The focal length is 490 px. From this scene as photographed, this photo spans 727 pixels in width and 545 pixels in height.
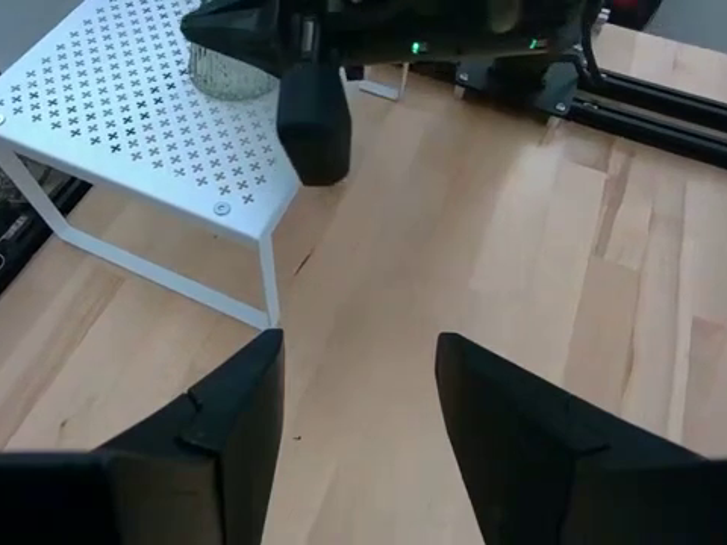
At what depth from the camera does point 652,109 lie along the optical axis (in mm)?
557

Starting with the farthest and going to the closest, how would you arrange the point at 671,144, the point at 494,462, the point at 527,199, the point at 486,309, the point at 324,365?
the point at 671,144, the point at 527,199, the point at 486,309, the point at 324,365, the point at 494,462

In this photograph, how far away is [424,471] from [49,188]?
422mm

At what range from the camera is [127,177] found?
0.940 feet

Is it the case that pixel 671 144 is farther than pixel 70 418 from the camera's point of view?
Yes

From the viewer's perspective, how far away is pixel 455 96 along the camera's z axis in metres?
0.562

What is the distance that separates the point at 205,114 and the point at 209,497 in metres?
0.305

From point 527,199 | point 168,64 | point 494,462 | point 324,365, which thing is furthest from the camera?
point 527,199

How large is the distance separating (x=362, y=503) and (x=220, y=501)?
1.072 ft

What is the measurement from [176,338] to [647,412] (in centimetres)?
38.4

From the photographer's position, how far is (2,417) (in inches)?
14.01

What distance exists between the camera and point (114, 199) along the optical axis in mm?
462

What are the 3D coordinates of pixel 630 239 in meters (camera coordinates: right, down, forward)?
(0.251, -0.031, 0.485)

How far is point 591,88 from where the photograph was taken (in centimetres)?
55.9

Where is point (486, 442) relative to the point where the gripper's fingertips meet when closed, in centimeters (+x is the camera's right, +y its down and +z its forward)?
(2.0, 1.1, -2.5)

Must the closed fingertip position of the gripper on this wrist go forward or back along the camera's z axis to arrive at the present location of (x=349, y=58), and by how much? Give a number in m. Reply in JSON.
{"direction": "forward", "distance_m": 0.152}

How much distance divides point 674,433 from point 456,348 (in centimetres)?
39.0

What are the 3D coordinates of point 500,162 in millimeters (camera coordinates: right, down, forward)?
(140, -113, 519)

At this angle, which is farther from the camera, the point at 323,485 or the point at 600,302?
the point at 600,302

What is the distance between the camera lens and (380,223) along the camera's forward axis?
0.472m

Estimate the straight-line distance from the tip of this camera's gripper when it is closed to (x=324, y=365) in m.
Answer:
0.298

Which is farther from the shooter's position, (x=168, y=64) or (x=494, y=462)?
(x=168, y=64)

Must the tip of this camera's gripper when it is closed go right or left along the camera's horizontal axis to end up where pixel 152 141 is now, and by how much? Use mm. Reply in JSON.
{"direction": "left", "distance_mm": 136}

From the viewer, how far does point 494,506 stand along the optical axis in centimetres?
8.2

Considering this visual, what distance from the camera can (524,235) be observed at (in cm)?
47.8

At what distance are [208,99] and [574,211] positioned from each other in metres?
0.360

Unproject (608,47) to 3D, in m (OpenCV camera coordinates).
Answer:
(0.295, -0.273, 0.618)
